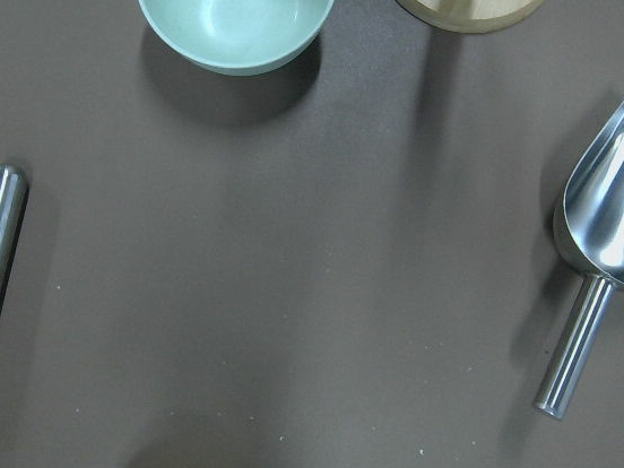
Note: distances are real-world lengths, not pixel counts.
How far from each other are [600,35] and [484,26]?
9.3cm

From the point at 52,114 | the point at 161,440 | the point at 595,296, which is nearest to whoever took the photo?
the point at 595,296

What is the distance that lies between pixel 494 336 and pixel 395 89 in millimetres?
195

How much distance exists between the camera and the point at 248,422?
1.196 feet

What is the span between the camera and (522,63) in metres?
0.395

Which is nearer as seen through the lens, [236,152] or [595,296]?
[595,296]

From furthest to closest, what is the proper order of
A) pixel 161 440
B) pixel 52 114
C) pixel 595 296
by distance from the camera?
pixel 52 114 > pixel 161 440 > pixel 595 296

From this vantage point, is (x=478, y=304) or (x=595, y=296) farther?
(x=478, y=304)

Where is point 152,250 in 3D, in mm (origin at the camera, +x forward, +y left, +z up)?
(377, 115, -12)

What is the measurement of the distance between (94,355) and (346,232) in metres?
0.197

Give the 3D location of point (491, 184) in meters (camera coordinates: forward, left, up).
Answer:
(0.385, -0.132, 0.036)

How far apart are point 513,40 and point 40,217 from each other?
14.85 inches

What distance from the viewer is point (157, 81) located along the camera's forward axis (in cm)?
39.1

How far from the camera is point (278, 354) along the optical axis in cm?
37.0

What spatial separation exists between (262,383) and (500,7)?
0.327 metres

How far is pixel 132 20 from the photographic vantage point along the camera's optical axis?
396mm

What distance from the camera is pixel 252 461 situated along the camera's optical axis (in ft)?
1.187

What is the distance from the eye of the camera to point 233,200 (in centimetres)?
38.1

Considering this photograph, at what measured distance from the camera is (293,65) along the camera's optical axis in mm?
393

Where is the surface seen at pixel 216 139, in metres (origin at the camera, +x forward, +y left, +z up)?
(0.386, 0.071, 0.070)

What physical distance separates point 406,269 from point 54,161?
0.879ft

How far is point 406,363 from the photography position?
0.370 metres

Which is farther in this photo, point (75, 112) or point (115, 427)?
point (75, 112)
